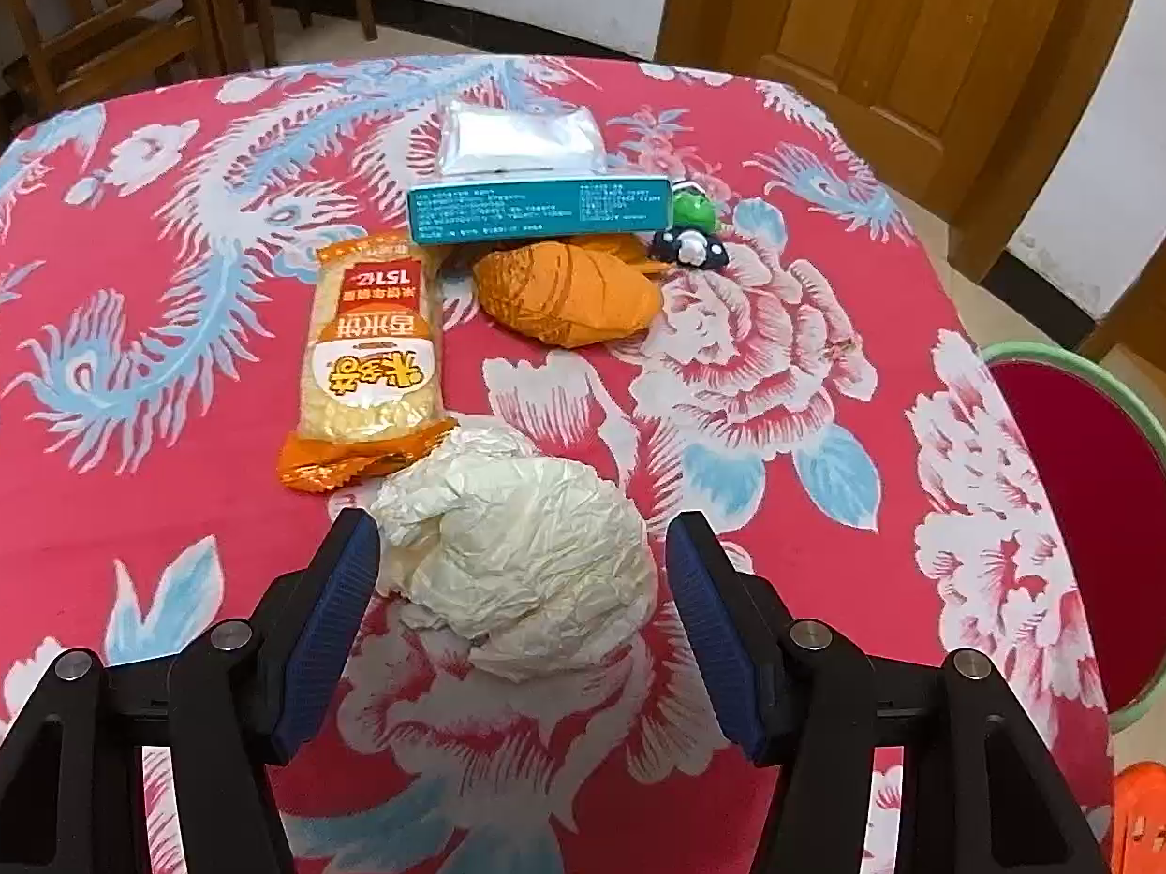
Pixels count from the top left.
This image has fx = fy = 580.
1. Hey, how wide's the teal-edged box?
My estimate is 0.8 in.
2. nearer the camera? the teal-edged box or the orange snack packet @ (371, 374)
That's the orange snack packet.
